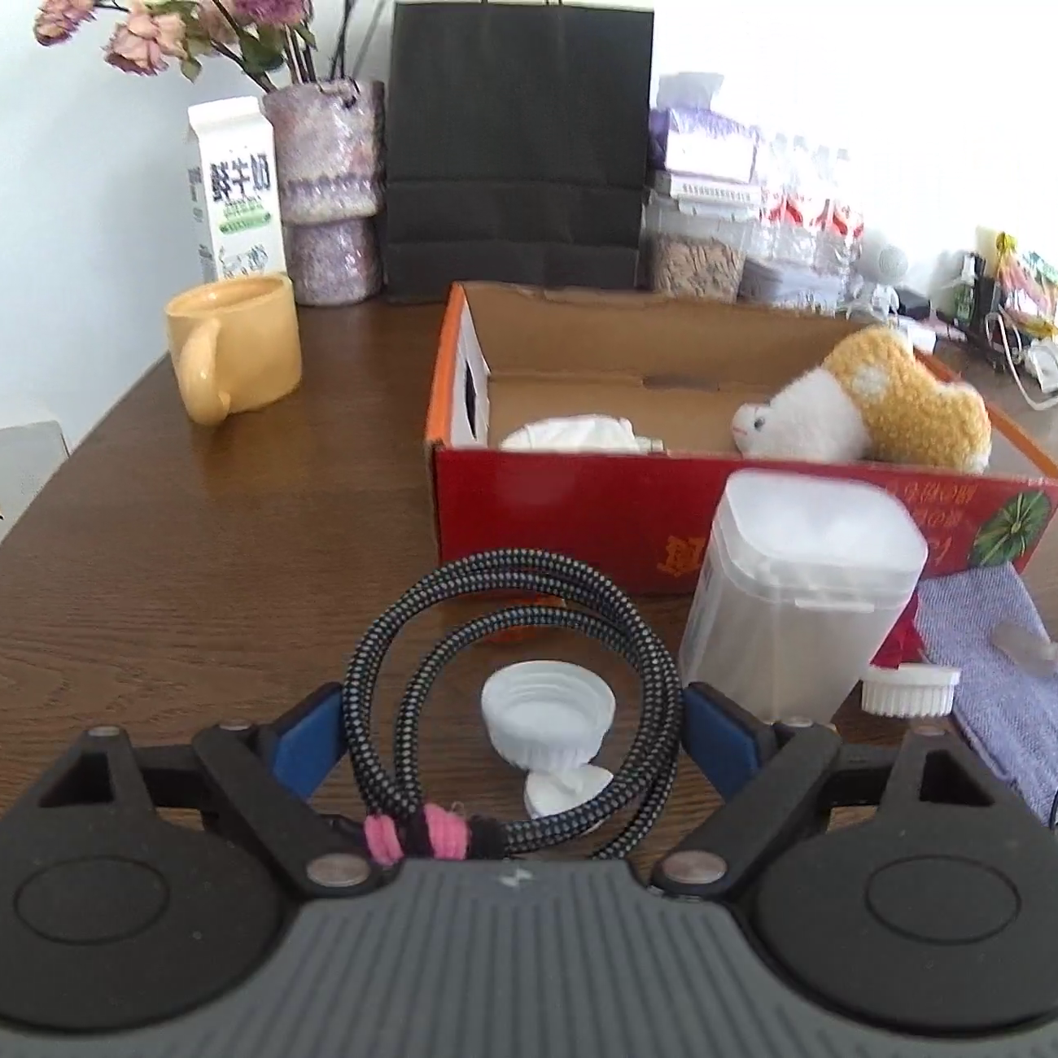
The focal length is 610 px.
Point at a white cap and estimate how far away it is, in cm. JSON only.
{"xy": [547, 714], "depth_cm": 18.1}
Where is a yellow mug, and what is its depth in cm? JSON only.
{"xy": [235, 343], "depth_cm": 35.1}
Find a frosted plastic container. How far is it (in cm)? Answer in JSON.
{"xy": [814, 567], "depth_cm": 15.0}
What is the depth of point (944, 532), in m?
0.235
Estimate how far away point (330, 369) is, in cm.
44.2
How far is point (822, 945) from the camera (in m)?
0.043
